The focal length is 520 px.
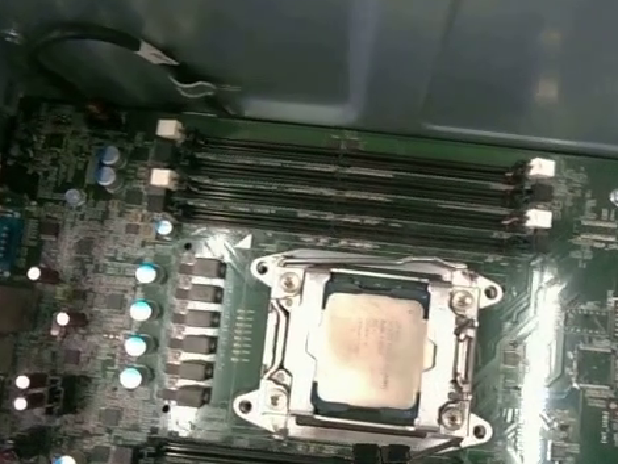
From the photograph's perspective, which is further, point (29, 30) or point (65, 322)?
point (65, 322)

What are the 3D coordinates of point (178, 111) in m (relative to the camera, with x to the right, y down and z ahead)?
(-0.055, -0.051, 0.231)

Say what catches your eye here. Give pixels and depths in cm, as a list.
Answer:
- cpu cover [460,339]: 20.1 cm
- motherboard [601,339]: 20.2 cm

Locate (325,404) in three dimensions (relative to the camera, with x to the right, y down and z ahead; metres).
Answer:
(0.006, 0.068, 0.201)

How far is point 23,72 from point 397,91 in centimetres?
13.4

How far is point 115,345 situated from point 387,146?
0.14 metres

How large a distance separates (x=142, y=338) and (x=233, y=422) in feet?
0.16

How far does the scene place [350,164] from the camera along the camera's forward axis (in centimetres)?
21.9

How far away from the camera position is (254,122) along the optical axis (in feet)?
0.74

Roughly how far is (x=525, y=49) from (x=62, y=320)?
189 mm

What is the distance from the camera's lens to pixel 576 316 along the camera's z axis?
20.5 centimetres

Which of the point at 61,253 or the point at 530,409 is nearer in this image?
the point at 530,409

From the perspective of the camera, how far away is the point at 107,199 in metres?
0.23

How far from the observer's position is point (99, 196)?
226 millimetres

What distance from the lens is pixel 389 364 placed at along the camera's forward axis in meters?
0.20

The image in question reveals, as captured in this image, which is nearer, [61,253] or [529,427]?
[529,427]

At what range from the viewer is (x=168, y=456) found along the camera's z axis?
0.20m

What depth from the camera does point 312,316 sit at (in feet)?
0.67
